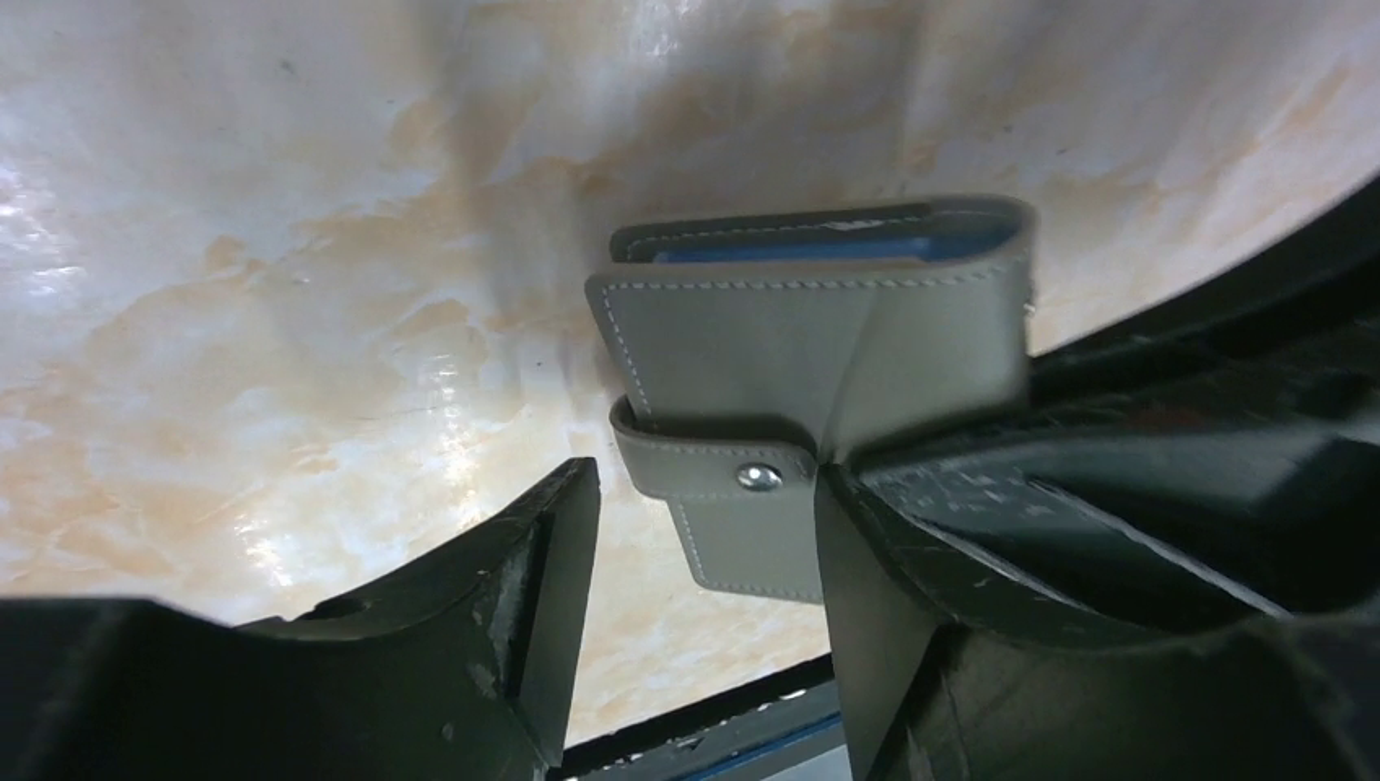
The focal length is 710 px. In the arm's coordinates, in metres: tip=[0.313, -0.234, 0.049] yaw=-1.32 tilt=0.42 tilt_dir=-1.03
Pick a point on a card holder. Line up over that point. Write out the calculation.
Card holder: at (812, 332)
Going straight down, the gripper lands at: (692, 465)
Offset right in the image: about 0.018 m
Offset up in the image: about 0.039 m
Image right, in the arm's axes = (cos(yaw), sin(yaw)) = (cos(-1.32), sin(-1.32)) = (0.248, -0.969)
Image up, in the arm's axes = (-sin(yaw), cos(yaw)) = (0.969, 0.248)
Move = offset right * image right + offset up * image up = 0.018 * (0.248, -0.969) + 0.039 * (0.969, 0.248) = (0.042, -0.008) m
Goal = tip + move = (0.313, -0.234) + (0.042, -0.008) = (0.355, -0.242) m
Length of the move = sqrt(0.042^2 + (-0.008)^2) = 0.043 m
Already lined up (within 0.02 m)? 0.043 >= 0.02, so no
